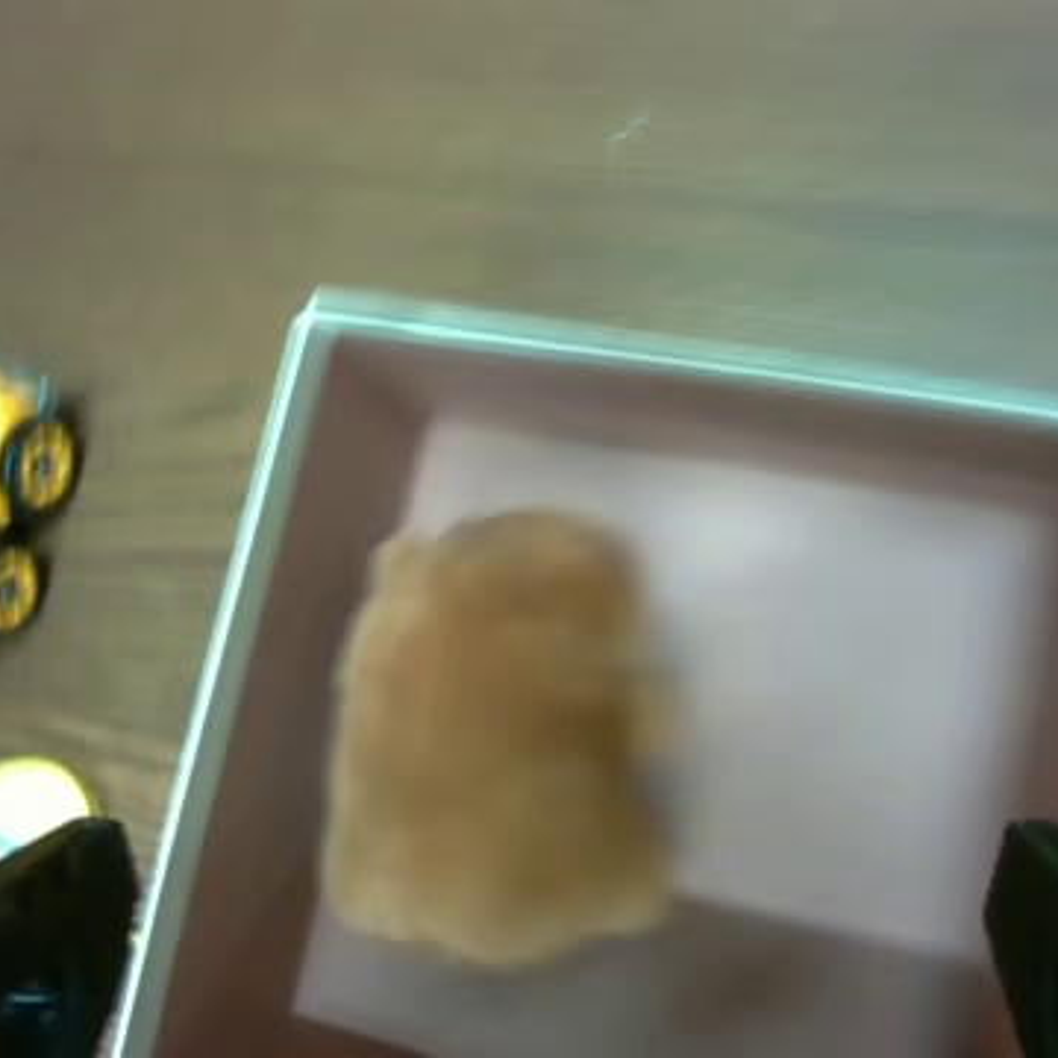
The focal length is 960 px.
How wide is the brown plush, so I know how far to open the claw? Tell me briefly.
Probably around 8.0 centimeters.

What's the distance from my viewpoint to the brown plush? Tell me briefly.
Looks like 21.3 centimeters.

